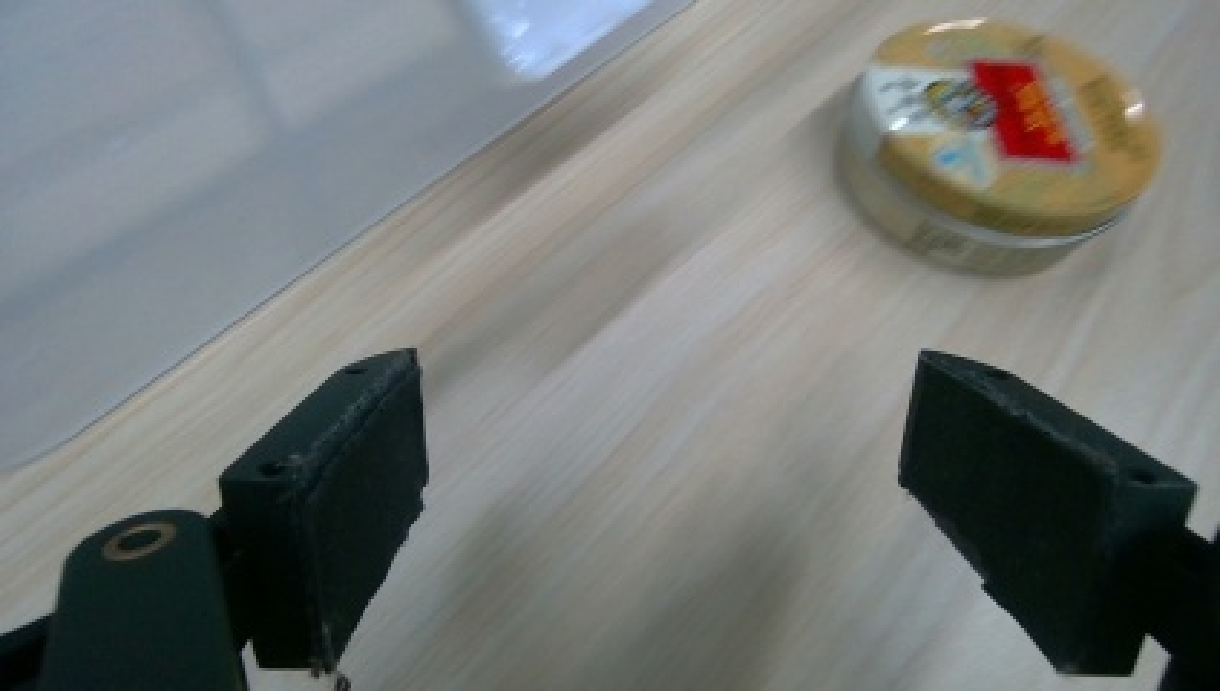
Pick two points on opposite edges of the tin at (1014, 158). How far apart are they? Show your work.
Physical size ≈ 6.5 cm
Edge pixels: (860, 81), (1123, 212)
Apparent size = √((1123 - 860)² + (212 - 81)²) = 294 px
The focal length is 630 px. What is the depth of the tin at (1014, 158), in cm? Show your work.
Distance = focal length · physical size / apparent size = 630 · 6.5 / 294 = 13.9 cm
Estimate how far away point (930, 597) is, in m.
0.121
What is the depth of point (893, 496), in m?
0.130
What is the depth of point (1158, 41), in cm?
20.6
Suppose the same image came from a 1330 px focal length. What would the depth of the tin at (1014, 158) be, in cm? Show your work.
Distance = focal length · physical size / apparent size = 1330 · 6.5 / 294 = 29.4 cm
